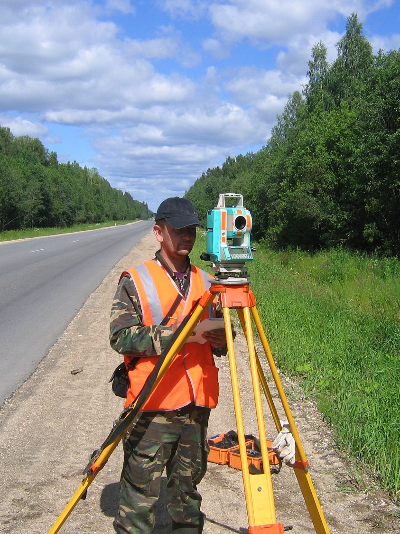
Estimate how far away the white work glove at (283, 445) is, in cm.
200.6
